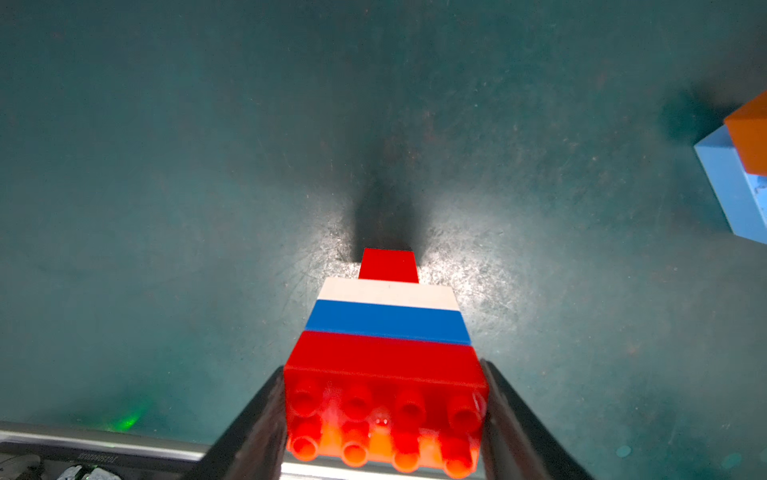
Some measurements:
Ignoring left-right and up-down, how far ahead of the fingers along the tool axis is the blue block at (438, 325)? Report lengths in centimetres. A rough figure will do.
1 cm
how do i move the hand so it points straight at the blue block at (438, 325), left/right and up/down
Report lengths in centimetres. A rough figure will do.
Right by 2 cm, then up by 2 cm
